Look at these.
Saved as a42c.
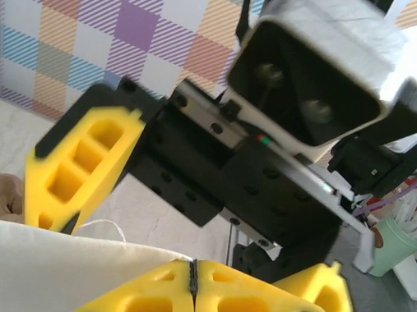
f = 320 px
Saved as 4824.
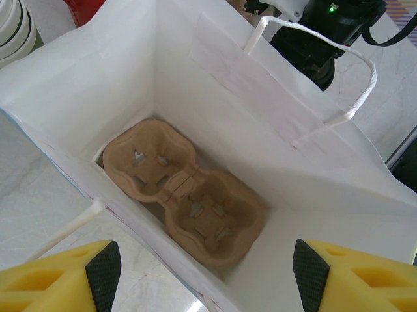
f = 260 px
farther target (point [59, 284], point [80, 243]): Point [80, 243]
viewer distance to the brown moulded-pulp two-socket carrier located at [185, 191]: 12 inches
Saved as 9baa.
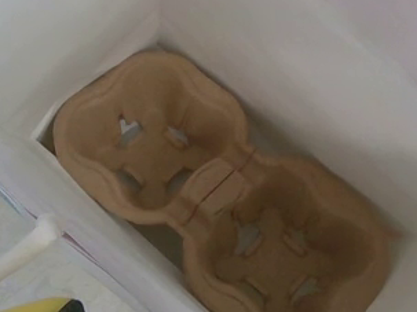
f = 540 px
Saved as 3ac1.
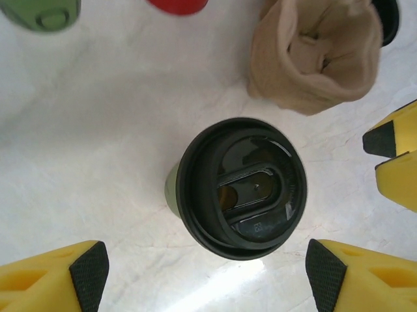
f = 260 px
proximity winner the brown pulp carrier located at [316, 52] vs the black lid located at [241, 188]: The black lid
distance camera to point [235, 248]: 6 inches
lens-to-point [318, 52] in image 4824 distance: 10 inches
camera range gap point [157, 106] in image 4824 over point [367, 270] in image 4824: 10 inches
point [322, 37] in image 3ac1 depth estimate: 11 inches
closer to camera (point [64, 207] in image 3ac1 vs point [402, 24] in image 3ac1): Point [64, 207] in image 3ac1
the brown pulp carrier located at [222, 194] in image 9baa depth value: 13 inches
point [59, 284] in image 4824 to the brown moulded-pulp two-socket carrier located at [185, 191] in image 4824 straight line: 10 inches
